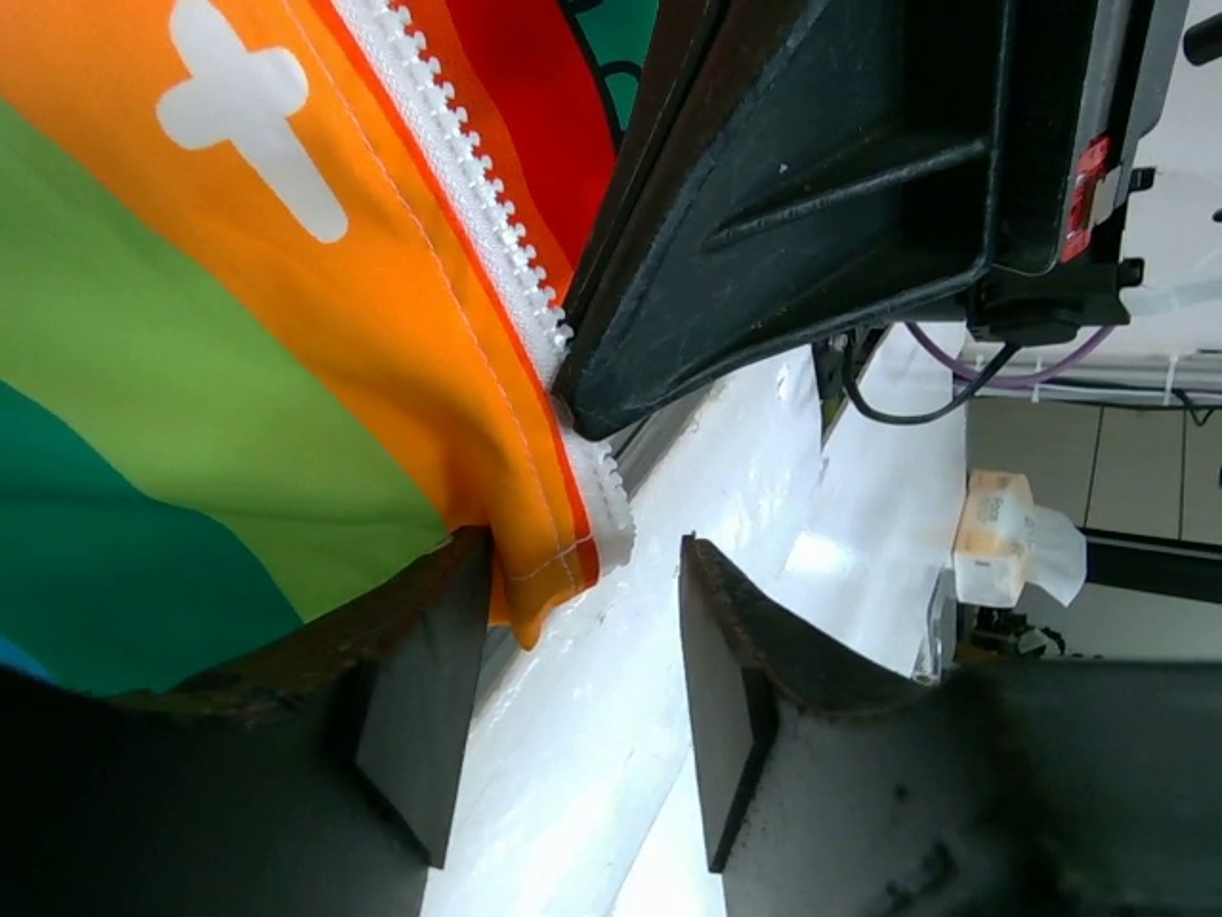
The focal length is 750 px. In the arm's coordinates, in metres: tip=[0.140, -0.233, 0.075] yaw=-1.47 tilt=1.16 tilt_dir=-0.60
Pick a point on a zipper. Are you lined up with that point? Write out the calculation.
Zipper: at (392, 42)
Spot straight below the gripper: (580, 549)
Error right in the image: about -0.051 m
Error up in the image: about 0.076 m
Image right, in the arm's axes = (cos(yaw), sin(yaw)) = (cos(-1.47), sin(-1.47)) = (0.101, -0.995)
Image up, in the arm's axes = (-sin(yaw), cos(yaw)) = (0.995, 0.101)
Move = error right * image right + error up * image up = -0.051 * (0.101, -0.995) + 0.076 * (0.995, 0.101) = (0.070, 0.058) m
Goal = tip + move = (0.140, -0.233) + (0.070, 0.058) = (0.210, -0.175) m
Distance to move = sqrt(0.070^2 + 0.058^2) = 0.091 m
Lined up (within 0.02 m)? 0.091 >= 0.02, so no
